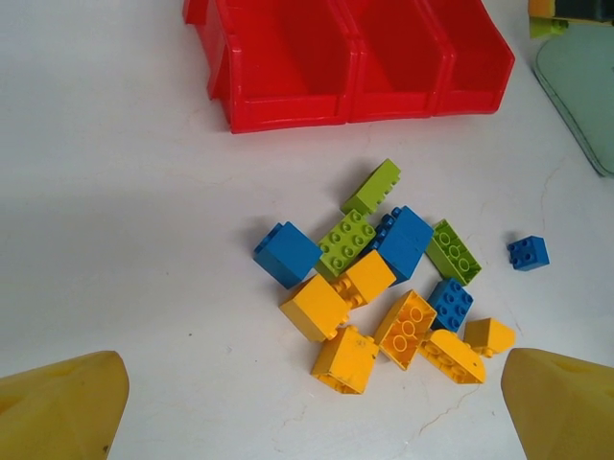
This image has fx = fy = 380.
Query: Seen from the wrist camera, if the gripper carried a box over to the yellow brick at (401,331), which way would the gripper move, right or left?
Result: right
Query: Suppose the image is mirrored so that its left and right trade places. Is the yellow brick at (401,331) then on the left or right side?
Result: left
